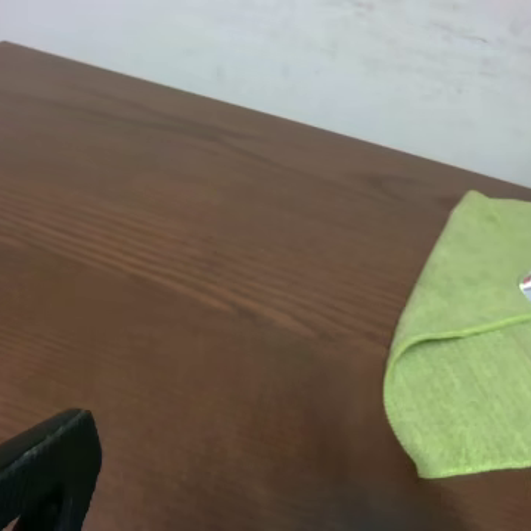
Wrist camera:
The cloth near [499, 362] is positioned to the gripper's right.
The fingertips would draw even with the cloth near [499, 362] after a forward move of 21 cm.
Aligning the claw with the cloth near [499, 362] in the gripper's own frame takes 13 cm right and 14 cm down.
